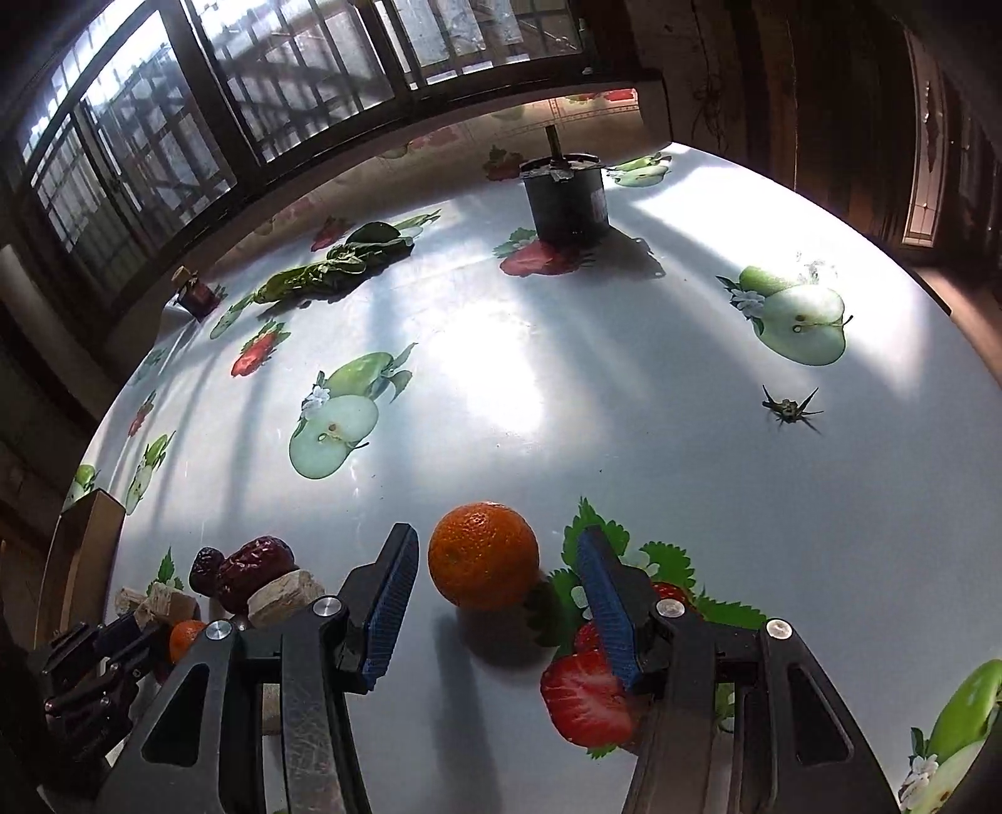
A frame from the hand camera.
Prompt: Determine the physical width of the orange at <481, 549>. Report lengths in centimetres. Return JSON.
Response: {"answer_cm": 3.3}

